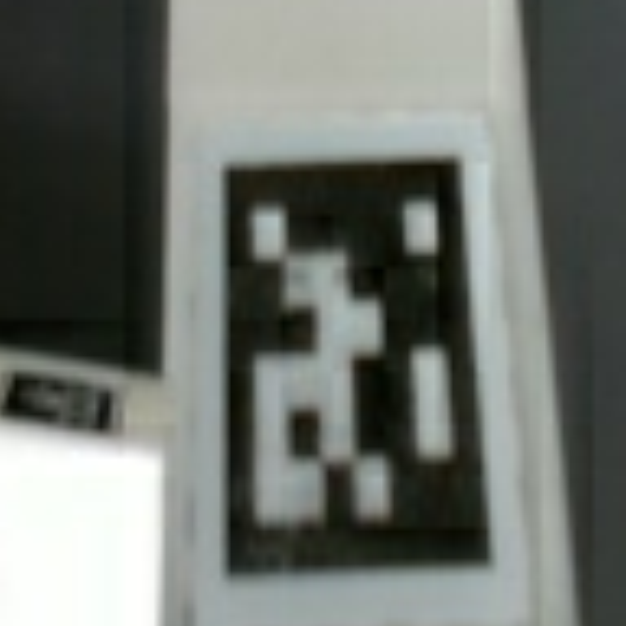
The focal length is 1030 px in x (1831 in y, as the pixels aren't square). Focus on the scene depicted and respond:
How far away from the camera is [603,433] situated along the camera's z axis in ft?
0.764

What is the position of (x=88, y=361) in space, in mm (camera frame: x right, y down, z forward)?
(-47, 6, 216)

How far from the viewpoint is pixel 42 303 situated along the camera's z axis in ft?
0.700

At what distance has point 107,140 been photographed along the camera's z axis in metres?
0.212

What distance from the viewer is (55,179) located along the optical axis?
211 millimetres

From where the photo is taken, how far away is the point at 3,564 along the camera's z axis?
21.7 centimetres

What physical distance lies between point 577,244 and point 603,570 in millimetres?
43

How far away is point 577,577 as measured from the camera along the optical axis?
23.6cm

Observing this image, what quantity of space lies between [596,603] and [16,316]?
0.133 m

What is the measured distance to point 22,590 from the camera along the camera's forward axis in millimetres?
218

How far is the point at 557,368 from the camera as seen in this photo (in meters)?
0.230

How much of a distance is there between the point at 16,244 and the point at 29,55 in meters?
0.022

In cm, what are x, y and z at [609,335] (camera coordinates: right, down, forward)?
(6.6, 0.3, 23.1)

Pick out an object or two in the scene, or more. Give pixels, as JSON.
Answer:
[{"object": "leg", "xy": [348, 205]}]
